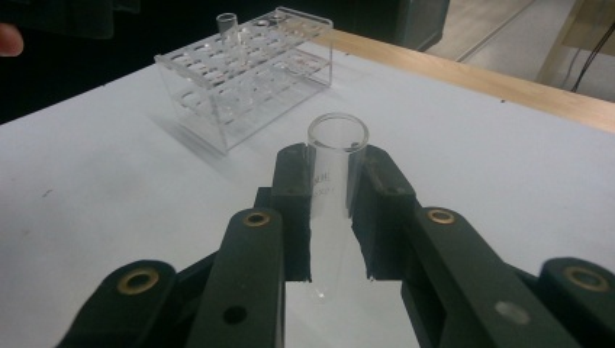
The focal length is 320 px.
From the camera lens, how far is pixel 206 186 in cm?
26.3

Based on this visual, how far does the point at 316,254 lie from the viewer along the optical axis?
99 millimetres

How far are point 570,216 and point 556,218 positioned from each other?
1.0 centimetres

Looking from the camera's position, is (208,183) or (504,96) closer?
(208,183)

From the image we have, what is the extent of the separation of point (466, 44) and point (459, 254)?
2.306 metres

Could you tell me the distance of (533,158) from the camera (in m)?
0.266

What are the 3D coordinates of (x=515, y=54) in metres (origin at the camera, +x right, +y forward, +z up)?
(1.236, 1.856, 0.710)

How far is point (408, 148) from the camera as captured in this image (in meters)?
0.283

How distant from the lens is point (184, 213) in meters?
0.243

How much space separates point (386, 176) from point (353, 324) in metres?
0.129

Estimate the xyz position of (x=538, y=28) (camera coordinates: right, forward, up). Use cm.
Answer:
(155.8, 210.5, 98.0)

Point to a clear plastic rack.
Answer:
(247,71)

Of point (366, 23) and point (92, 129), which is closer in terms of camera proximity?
point (92, 129)

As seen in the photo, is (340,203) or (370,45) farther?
(370,45)

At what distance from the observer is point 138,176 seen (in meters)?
0.275

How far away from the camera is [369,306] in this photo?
0.187 m

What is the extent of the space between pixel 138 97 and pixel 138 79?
0.051 metres

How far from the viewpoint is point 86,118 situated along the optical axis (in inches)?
13.58
